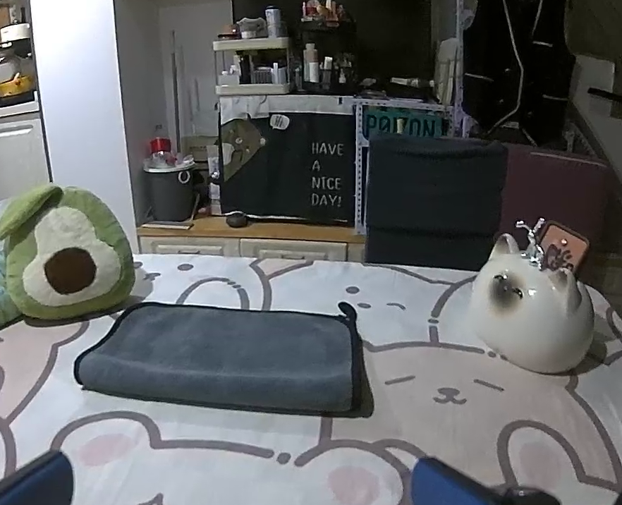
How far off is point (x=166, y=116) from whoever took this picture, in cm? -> Approx. 262.8 cm.
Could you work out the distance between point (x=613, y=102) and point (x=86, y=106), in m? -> Approx. 2.333 m.
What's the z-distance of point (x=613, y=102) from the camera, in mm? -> Approx. 1950 mm.
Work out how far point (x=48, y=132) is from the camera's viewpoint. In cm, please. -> Approx. 224.7 cm.
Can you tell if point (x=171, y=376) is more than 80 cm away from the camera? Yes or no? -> No.
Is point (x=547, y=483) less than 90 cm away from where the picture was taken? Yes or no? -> Yes.
